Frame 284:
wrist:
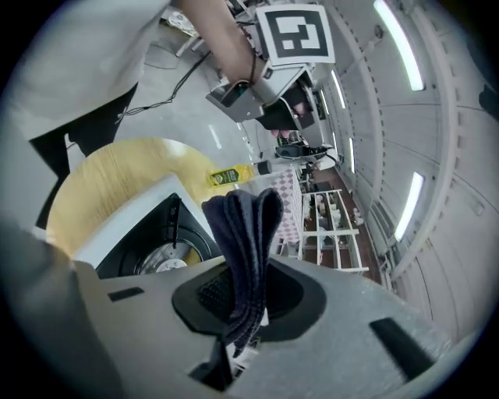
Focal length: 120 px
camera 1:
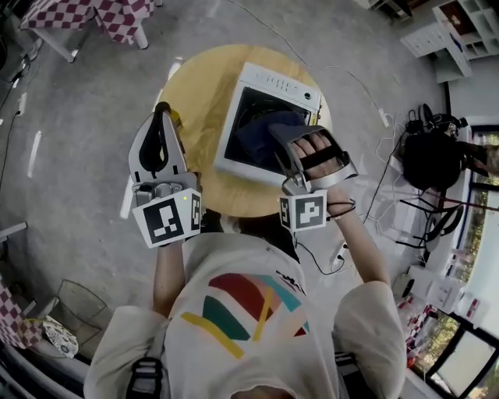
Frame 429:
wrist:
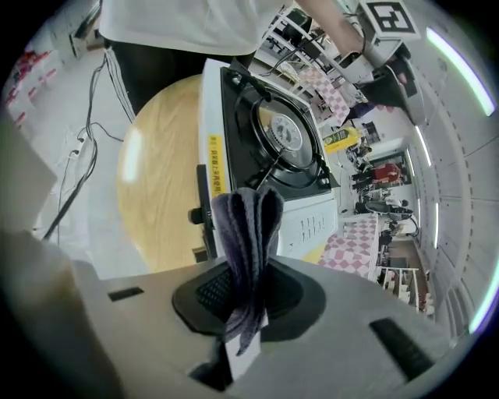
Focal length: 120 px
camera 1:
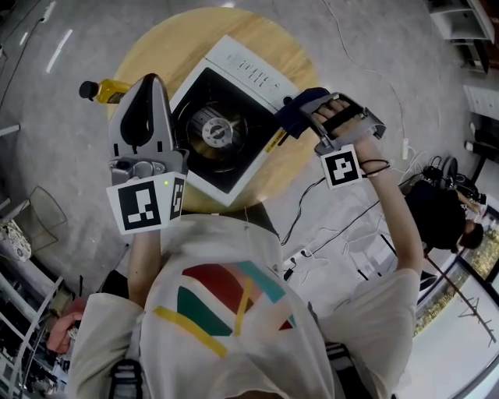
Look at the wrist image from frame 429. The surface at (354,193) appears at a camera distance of 2.789 metres.
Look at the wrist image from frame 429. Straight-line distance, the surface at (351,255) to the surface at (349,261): 0.071 metres.
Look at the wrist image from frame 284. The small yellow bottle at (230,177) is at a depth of 0.319 metres.
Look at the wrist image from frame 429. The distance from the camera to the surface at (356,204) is 2.609 metres.
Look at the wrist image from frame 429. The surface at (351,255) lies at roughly 0.662 metres from the camera.
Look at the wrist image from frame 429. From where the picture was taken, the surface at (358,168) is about 3.483 metres away.
